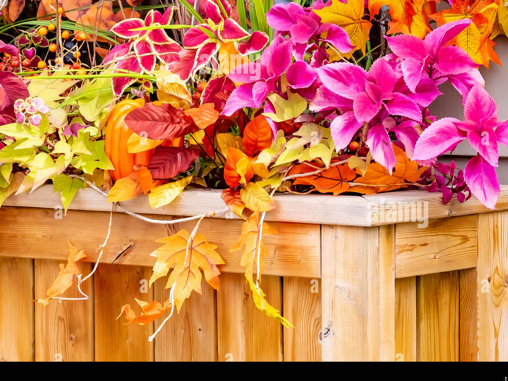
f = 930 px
Could you tell me the width of the orange pumpkin at pixel (122, 137) in meters? Answer in JSON.
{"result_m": 0.11}
How wide is the yellow maple leaf at pixel (186, 264), so I know how far to open the claw in meters? Answer in JSON.
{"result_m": 0.09}
What depth does the camera see the orange pumpkin at pixel (122, 137) at in meters? Answer in JSON.
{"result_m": 1.30}
